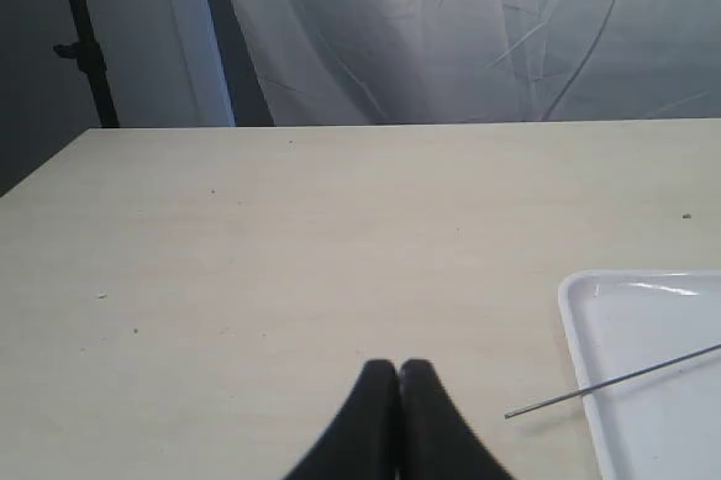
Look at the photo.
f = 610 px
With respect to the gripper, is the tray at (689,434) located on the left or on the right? right
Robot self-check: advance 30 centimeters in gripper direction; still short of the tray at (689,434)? no
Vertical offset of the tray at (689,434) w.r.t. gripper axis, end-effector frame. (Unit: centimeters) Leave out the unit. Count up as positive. -13.1
